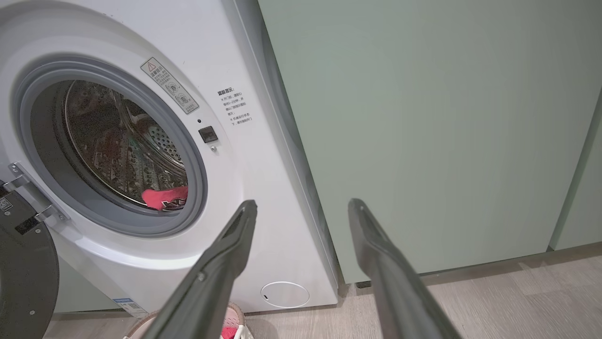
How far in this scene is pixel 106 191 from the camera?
53.3 cm

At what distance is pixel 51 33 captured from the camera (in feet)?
0.94

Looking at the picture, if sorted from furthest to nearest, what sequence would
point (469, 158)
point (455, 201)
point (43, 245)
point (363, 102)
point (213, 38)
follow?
1. point (43, 245)
2. point (455, 201)
3. point (469, 158)
4. point (363, 102)
5. point (213, 38)

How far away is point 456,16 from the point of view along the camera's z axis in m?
0.26

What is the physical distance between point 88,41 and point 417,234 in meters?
0.61

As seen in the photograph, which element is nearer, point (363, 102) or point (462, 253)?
point (363, 102)

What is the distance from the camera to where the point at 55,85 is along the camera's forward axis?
0.36 meters

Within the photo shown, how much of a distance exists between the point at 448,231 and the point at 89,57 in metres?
0.65

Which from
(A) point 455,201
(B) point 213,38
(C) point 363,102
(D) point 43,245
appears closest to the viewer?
(B) point 213,38

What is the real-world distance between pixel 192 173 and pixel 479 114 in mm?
453

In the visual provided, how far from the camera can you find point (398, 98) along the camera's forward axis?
31.3 centimetres

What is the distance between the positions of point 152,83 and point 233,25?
5.90 inches

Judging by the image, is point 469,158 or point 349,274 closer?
point 469,158

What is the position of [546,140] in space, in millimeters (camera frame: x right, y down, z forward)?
(371, -75, 335)

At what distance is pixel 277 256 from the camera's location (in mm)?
476

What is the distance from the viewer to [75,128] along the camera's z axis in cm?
48.1

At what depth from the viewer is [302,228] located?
43.1cm

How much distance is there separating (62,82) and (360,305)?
768 millimetres

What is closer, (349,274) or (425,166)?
(425,166)

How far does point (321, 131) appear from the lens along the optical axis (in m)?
0.34

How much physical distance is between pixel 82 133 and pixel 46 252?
272 mm

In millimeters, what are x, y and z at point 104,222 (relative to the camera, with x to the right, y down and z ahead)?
(-427, 71, 486)

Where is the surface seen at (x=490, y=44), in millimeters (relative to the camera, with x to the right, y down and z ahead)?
(233, -179, 273)
